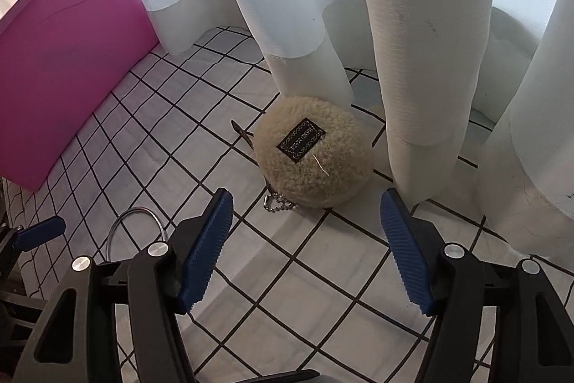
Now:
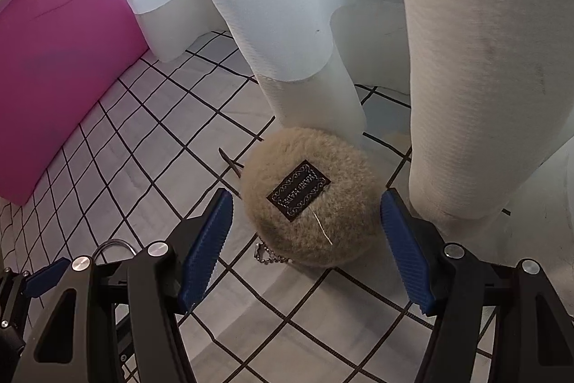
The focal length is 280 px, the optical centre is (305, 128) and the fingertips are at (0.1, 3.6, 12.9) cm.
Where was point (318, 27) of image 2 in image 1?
[313, 17]
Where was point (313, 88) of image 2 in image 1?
[310, 65]
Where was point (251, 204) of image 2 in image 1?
[263, 155]
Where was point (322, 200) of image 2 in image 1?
[320, 146]
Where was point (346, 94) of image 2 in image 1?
[337, 72]
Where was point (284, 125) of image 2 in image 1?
[287, 96]
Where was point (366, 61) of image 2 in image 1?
[353, 48]
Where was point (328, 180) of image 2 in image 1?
[324, 131]
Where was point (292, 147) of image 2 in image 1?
[295, 110]
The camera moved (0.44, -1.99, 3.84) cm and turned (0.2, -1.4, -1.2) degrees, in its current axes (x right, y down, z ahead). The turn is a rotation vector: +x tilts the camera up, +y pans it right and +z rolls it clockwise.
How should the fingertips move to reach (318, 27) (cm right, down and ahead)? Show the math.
Same point in image 1: (313, 17)
Lens distortion: small
With the camera's turn undone = (313, 17) rotated by (-0.2, 1.4, 1.2) degrees = (322, 18)
Disparity in y = 18 - 27 = -9 px, too small to triangulate
Depth ≈ 11.2 cm
Right of the camera ≈ 0.5 cm
Down from the camera ≈ -4.2 cm
Offset = (right, down, depth) - fingertips = (0.5, -4.2, 11.2) - (0.1, 3.6, 12.9) = (0.4, -7.8, -1.7) cm
Would closing now pinch that exact spot? no
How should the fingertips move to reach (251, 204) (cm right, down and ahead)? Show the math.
Same point in image 1: (263, 155)
Lens distortion: small
With the camera's turn undone = (263, 155) rotated by (-0.2, 1.4, 1.2) degrees = (269, 155)
Disparity in y = 155 - 204 = -49 px
Pixels from centre = 155 - 128 = 27 px
Depth = (focal length · move down - pixels from centre · move ahead) / disparity = (280 · (-1.99) - 27 · 3.84) / (-49) = (-557.2 - 103.68) / (-49) = -660.88 / (-49) = 13.5 cm
Right of the camera ≈ -2.7 cm
Down from the camera ≈ 3.9 cm
Offset = (right, down, depth) - fingertips = (-2.7, 3.9, 13.5) - (0.1, 3.6, 12.9) = (-2.8, 0.3, 0.6) cm
Would closing now pinch that exact spot? maybe
